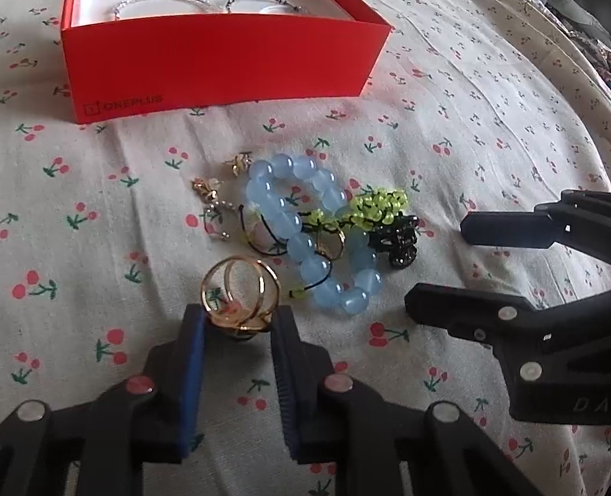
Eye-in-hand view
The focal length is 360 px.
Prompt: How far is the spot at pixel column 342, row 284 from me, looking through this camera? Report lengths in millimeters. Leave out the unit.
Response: 146

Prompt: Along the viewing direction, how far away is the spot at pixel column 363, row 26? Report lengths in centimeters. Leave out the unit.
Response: 16.8

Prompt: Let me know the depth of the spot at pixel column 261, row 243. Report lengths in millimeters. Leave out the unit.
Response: 147

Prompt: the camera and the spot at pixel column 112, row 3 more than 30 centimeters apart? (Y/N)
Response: N

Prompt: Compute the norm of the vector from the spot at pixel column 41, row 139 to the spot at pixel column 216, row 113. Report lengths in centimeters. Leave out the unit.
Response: 9.2

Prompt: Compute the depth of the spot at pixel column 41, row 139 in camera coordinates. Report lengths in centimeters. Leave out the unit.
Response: 12.8

